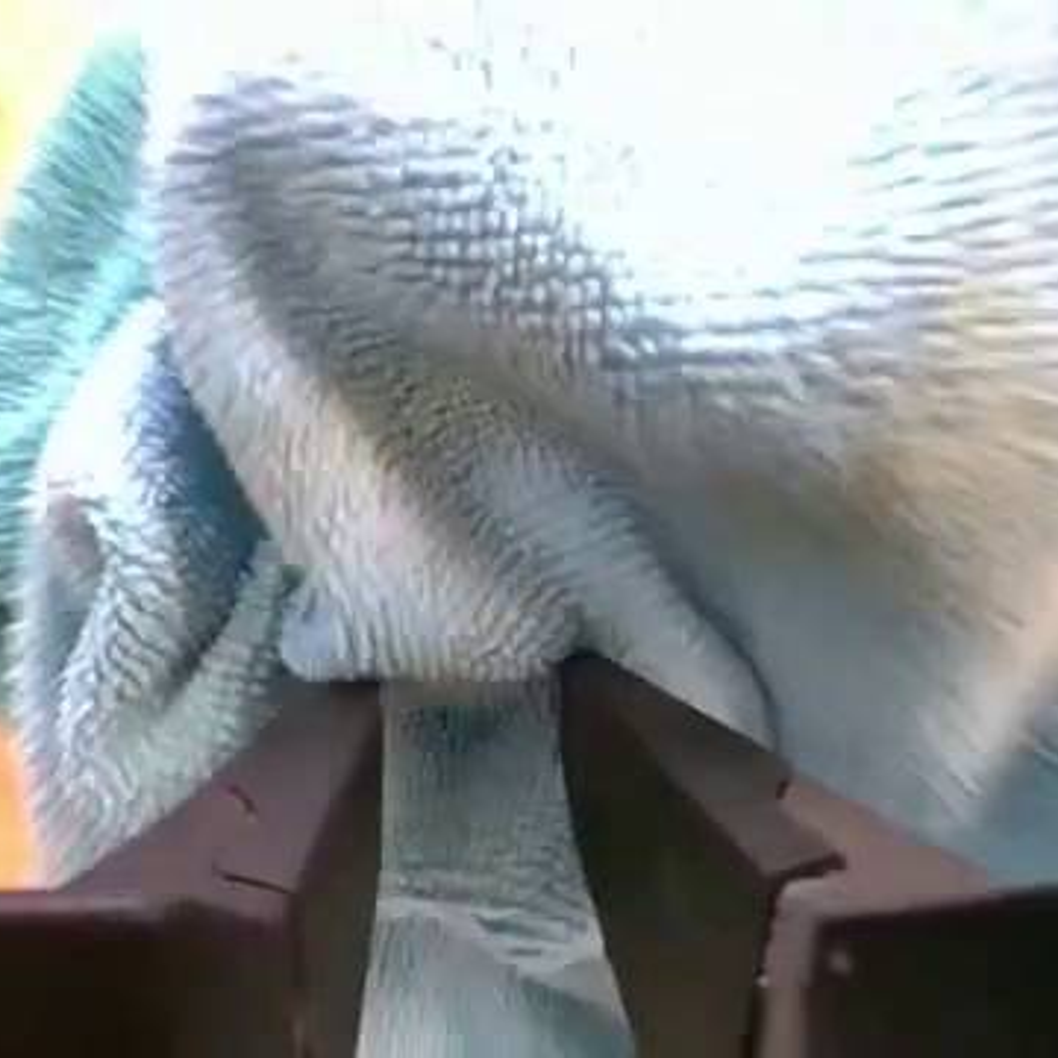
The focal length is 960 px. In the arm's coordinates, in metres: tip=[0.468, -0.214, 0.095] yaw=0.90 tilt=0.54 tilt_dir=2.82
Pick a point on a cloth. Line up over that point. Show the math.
Cloth: at (712, 342)
Going straight down, the gripper lands at: (479, 696)
Offset right in the picture ≈ 0.023 m
Offset up in the picture ≈ 0.029 m
Picture right, in the arm's axes = (cos(yaw), sin(yaw)) = (cos(0.90), sin(0.90)) = (0.622, 0.783)
Picture up, in the arm's axes = (-sin(yaw), cos(yaw)) = (-0.783, 0.622)
Move = offset right × picture right + offset up × picture up = 0.023 × (0.622, 0.783) + 0.029 × (-0.783, 0.622) = (-0.008, 0.036) m
Goal = tip + move = (0.468, -0.214) + (-0.008, 0.036) = (0.460, -0.178) m
Distance to move = √((-0.008)² + 0.036²) = 0.037 m
Lined up before moving (within 0.02 m)? 0.037 ≥ 0.02, so no
